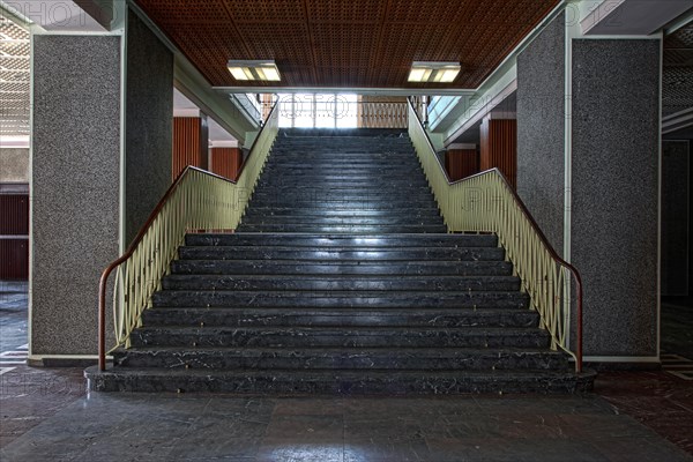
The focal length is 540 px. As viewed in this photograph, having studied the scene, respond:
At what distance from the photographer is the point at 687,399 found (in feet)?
14.3

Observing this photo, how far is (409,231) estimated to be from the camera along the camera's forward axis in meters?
8.02

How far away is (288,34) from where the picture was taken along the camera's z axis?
618 cm

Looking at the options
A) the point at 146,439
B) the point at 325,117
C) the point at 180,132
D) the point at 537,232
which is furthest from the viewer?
the point at 325,117

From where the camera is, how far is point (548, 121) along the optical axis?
5.66 meters

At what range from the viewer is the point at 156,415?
12.7 feet

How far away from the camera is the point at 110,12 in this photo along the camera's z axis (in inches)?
200

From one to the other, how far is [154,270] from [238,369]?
1553mm

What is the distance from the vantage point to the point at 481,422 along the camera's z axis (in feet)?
12.4

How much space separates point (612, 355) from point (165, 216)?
478cm

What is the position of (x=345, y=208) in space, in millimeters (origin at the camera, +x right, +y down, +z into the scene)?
(-9, -361, 8625)

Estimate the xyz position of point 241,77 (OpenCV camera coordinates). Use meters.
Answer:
(-1.52, -2.23, 7.82)

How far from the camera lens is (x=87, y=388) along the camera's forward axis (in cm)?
449

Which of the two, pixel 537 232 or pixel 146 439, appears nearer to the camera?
pixel 146 439

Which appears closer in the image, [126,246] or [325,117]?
[126,246]

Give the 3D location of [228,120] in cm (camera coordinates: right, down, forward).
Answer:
(-239, -222, 1084)

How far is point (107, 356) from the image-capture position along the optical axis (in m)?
5.14

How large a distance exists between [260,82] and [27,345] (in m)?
4.73

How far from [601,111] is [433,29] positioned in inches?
79.0

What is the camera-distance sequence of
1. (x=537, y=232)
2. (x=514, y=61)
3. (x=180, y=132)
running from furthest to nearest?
(x=180, y=132)
(x=514, y=61)
(x=537, y=232)

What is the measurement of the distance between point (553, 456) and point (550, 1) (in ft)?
13.6

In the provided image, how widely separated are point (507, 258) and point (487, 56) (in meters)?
2.67
